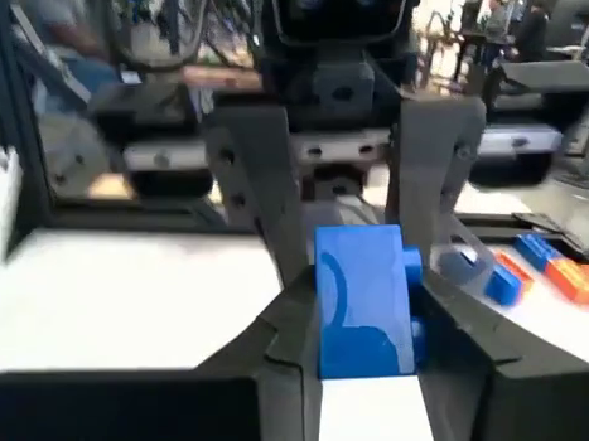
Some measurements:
Input: Compute the depth of the spot at x=483, y=321 in camera coordinates. Answer in inches. Number only.
Output: 3
Input: Compute the depth of the spot at x=575, y=178 in camera coordinates. Answer in inches. Number only.
Output: 117
Input: Compute the depth of the spot at x=312, y=155 in camera coordinates. Answer in inches. Number only.
Output: 6
Input: Compute the depth of the spot at x=198, y=199 in camera coordinates. Answer in inches. Number only.
Output: 8
